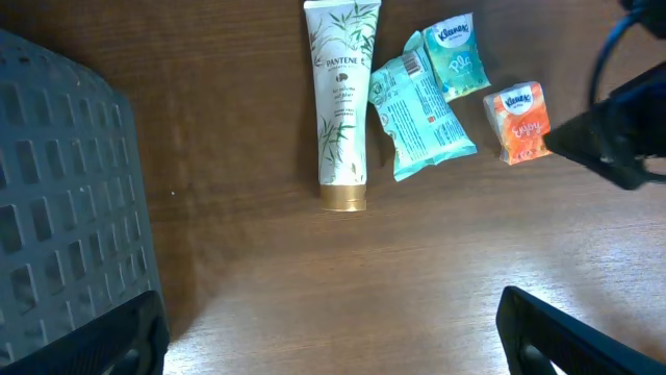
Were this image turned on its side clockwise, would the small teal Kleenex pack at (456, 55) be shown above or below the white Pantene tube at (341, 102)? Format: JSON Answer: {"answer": "below"}
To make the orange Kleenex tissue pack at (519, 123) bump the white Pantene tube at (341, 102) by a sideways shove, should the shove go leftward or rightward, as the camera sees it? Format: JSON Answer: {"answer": "leftward"}
